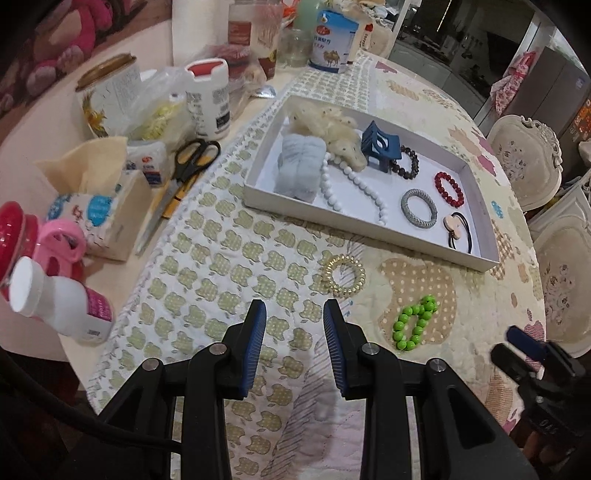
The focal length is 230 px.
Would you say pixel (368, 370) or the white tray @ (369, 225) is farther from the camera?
The white tray @ (369, 225) is further.
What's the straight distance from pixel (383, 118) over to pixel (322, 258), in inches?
They're about 13.1in apart.
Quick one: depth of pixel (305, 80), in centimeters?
The depth is 39.2cm.
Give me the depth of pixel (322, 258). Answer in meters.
The camera is 0.214m from pixel (322, 258).
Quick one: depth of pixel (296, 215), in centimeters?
I'd say 22.0cm.
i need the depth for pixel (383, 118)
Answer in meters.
Pixel (383, 118) sits about 0.364m away.
